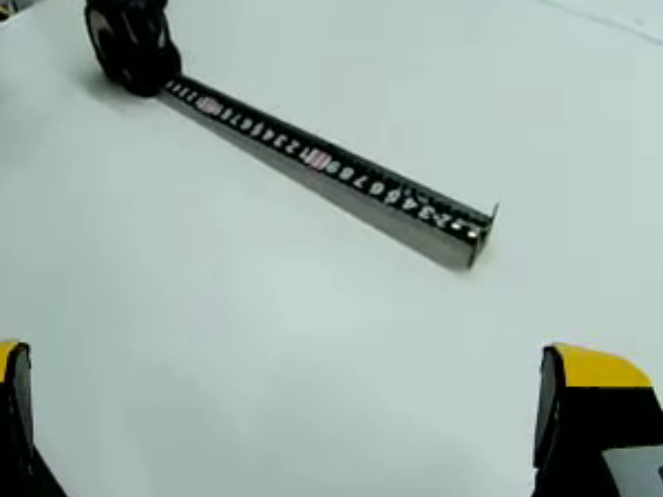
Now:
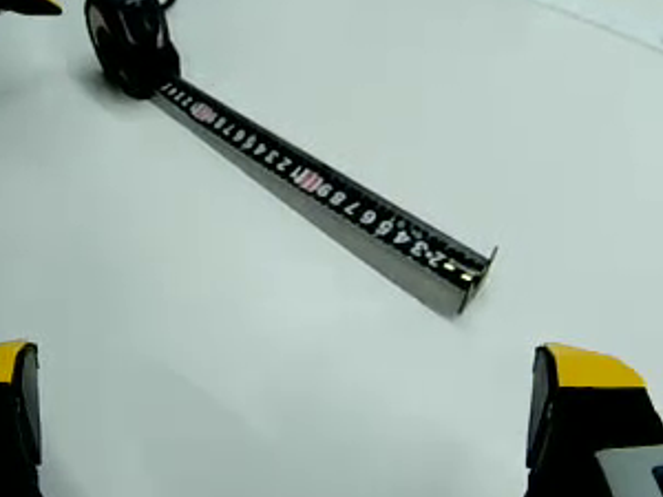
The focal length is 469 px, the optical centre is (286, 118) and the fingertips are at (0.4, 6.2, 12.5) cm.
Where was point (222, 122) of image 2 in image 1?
[228, 113]
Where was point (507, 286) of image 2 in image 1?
[510, 241]
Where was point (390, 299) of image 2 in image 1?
[398, 262]
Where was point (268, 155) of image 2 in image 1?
[276, 140]
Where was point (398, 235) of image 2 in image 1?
[406, 201]
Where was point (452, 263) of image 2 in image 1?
[458, 222]
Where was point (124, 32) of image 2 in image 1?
[128, 33]
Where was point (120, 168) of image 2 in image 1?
[124, 164]
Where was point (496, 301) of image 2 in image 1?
[501, 255]
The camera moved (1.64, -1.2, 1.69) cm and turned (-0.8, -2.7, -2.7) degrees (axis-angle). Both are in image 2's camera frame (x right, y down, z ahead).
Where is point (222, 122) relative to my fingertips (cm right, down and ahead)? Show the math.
Match in image 1: (228, 113)
Lens distortion: small
Without the rotation = (228, 113) rotated by (0.8, 2.7, 2.7) degrees = (251, 104)
Shift in x = 251 - 222 = 29 px
Pixels from centre = 251 - 286 = -35 px
Depth = (focal length * move right - pixels from centre * move ahead) / shift = (469 * 1.64 - (-35) * 1.69) / 29 = (769.16 - (-59.15)) / 29 = 828.31 / 29 = 28.6 cm
Right of the camera = (x - centre x) * depth / focal length = (222 - 286) * 28.6 / 469 = -3.9 cm
Down from the camera = (y - centre y) * depth / focal length = (122 - 118) * 28.6 / 469 = 0.2 cm
From the fingertips = (right, down, depth) - fingertips = (-3.9, 0.2, 28.6) - (0.4, 6.2, 12.5) = (-4.3, -6.0, 16.1) cm
Would closing now pinch that exact spot? no
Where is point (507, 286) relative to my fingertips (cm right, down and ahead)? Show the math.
Match in image 1: (510, 241)
Lens distortion: too large to triangulate
Depth ~ 18.6 cm
Right of the camera ~ 10.0 cm
Down from the camera ~ 7.6 cm
From the fingertips = (right, down, depth) - fingertips = (10.0, 7.6, 18.6) - (0.4, 6.2, 12.5) = (9.6, 1.4, 6.1) cm
Would closing now pinch that exact spot? no
